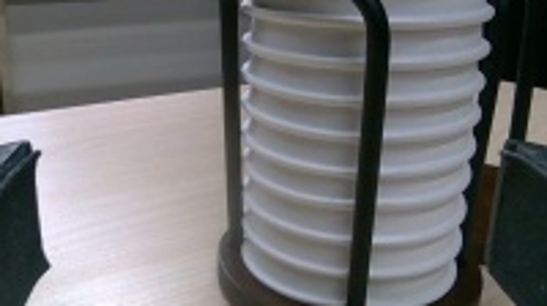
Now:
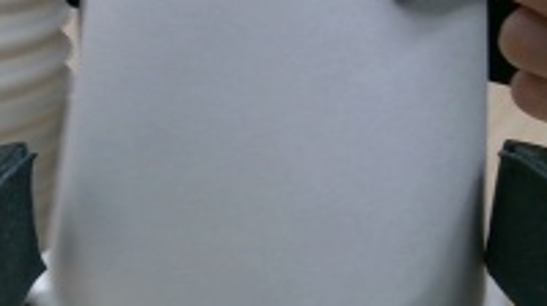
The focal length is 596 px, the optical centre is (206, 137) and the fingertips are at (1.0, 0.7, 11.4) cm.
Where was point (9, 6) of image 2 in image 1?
[459, 29]
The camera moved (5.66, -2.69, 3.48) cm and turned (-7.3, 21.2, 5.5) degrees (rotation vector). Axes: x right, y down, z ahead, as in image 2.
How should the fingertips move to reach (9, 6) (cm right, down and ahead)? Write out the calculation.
Same point in image 1: (459, 29)
Lens distortion: small
Corrected for the turn = (459, 29) rotated by (7.3, -21.2, -5.5) degrees = (215, -53)
Disparity in x = 215 - 9 = 206 px
Pixels from centre = 215 - 206 = 9 px
Depth = (focal length * move right - pixels from centre * move ahead) / disparity = (596 * 5.66 - 9 * 3.48) / 206 = (3373.36 - 31.32) / 206 = 3342.04 / 206 = 16.2 cm
Right of the camera = (x - centre x) * depth / focal length = (9 - 206) * 16.2 / 596 = -5.4 cm
Down from the camera = (y - centre y) * depth / focal length = (6 - 137) * 16.2 / 596 = -3.6 cm
From the fingertips = (right, down, depth) - fingertips = (-5.4, -3.6, 16.2) - (1.0, 0.7, 11.4) = (-6.4, -4.3, 4.8) cm
Between the fingers? no
